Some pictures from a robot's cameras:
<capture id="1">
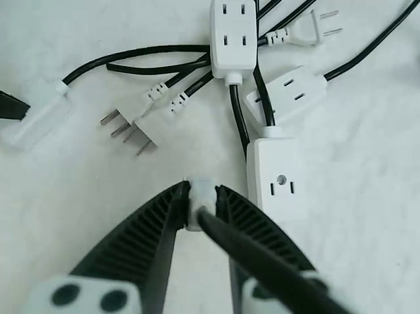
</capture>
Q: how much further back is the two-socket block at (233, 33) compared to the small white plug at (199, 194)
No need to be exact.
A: With the small white plug at (199, 194) set to zero depth, the two-socket block at (233, 33) sits at 7 cm.
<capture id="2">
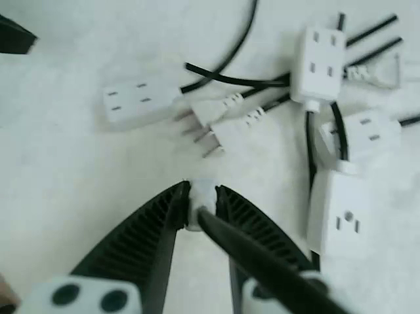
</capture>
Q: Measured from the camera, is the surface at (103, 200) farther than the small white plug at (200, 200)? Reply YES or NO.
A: YES
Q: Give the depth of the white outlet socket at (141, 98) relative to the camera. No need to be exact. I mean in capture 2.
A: The depth of the white outlet socket at (141, 98) is 23 cm.
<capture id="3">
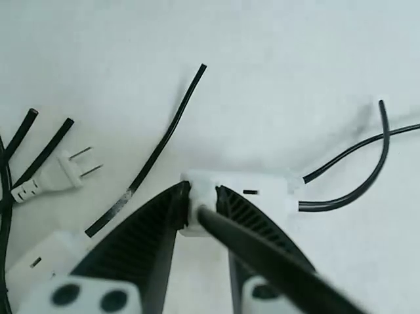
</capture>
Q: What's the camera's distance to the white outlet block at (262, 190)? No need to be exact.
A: The distance between the lens and the white outlet block at (262, 190) is 16 cm.
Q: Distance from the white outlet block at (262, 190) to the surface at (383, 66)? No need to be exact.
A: The actual distance between the surface at (383, 66) and the white outlet block at (262, 190) is close to 16 cm.
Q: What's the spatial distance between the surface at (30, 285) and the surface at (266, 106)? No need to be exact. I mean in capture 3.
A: Measured point to point, the surface at (30, 285) and the surface at (266, 106) are 18 cm apart.
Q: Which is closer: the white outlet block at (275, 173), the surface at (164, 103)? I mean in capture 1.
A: Out of the white outlet block at (275, 173) and the surface at (164, 103), closest to the camera is the white outlet block at (275, 173).
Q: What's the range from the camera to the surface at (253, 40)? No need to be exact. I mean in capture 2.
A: The range from the camera to the surface at (253, 40) is 25 cm.
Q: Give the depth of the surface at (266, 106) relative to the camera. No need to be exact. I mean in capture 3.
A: The surface at (266, 106) has a depth from the camera of 22 cm.
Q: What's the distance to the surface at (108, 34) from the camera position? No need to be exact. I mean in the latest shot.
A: From where the picture was taken, the surface at (108, 34) is about 23 cm away.
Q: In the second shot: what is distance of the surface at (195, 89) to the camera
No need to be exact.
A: From where the picture was taken, the surface at (195, 89) is about 24 cm away.
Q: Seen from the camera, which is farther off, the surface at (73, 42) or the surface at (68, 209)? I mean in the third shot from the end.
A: Of the surface at (73, 42) and the surface at (68, 209), the one sitting further away is the surface at (73, 42).
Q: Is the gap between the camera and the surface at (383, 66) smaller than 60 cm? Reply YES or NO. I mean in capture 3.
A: YES
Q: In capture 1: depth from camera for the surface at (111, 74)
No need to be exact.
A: From the lens, the surface at (111, 74) is about 24 cm away.
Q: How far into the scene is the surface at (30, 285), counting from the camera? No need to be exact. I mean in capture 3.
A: Measured from the camera, the surface at (30, 285) is 16 cm away.
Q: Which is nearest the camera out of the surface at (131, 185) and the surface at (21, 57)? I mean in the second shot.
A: From the camera's viewpoint, the closer of the surface at (131, 185) and the surface at (21, 57) is the surface at (131, 185).
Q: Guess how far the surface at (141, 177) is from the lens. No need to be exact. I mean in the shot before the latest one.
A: Seen from the camera, the surface at (141, 177) lies at a depth of 22 cm.
